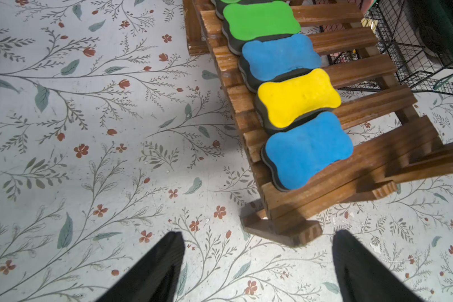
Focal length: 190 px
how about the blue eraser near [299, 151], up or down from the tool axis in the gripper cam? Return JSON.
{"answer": "up"}

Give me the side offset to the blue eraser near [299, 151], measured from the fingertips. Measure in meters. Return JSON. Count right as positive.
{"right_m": 0.031}

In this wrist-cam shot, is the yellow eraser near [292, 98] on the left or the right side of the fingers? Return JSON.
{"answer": "right"}

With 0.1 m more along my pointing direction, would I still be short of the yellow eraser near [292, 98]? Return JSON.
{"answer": false}

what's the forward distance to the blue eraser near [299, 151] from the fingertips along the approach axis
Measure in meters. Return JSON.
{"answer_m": 0.052}

